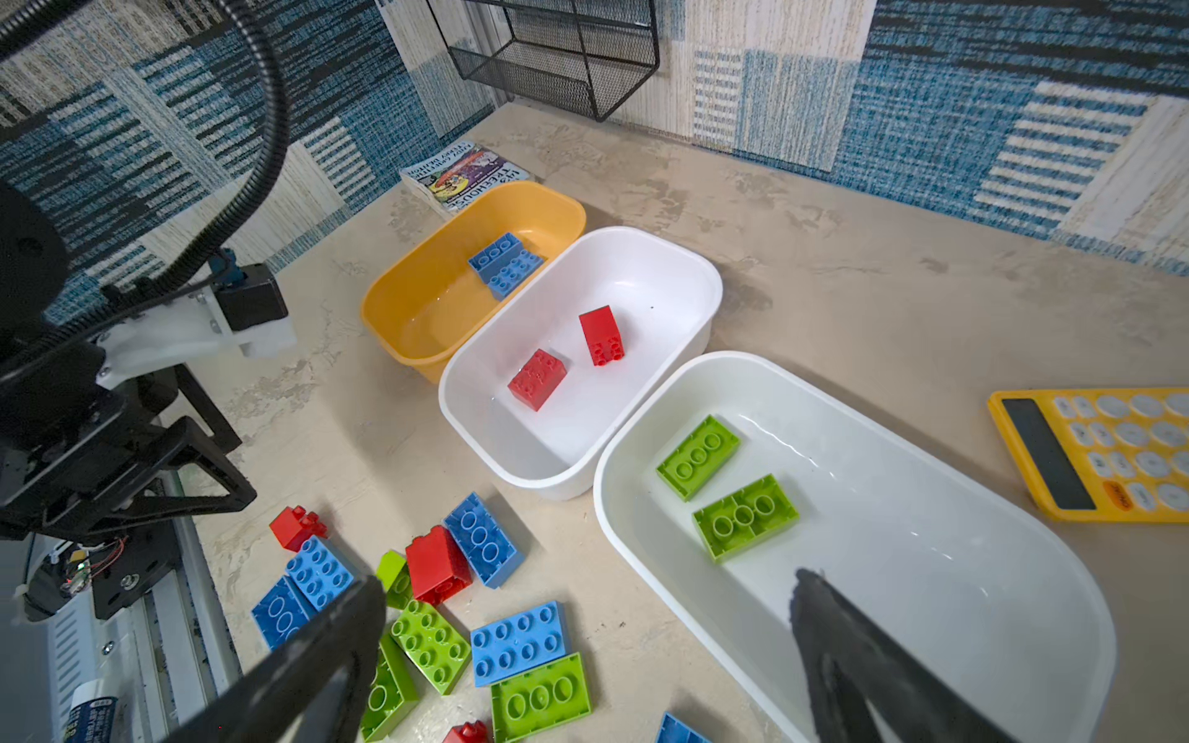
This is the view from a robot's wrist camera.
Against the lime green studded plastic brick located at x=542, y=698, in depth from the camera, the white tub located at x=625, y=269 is farther.
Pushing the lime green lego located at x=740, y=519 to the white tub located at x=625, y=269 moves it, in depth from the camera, farther
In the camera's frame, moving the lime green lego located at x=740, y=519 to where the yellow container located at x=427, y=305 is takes 303 millimeters left, 170 millimeters up and 215 millimeters forward.
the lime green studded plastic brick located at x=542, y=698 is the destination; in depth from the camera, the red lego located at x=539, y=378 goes closer
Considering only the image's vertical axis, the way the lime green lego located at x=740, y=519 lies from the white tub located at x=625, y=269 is down.
